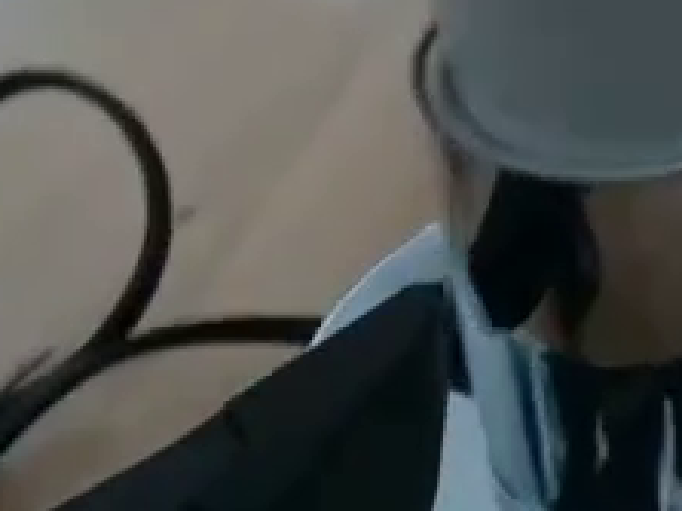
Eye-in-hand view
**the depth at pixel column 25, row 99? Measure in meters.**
Looking through the camera, pixel column 25, row 99 is about 0.259 m away.

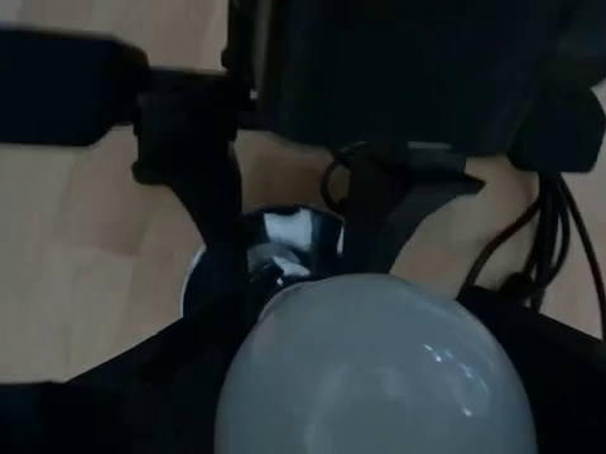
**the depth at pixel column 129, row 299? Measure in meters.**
Looking through the camera, pixel column 129, row 299 is about 0.201 m away.

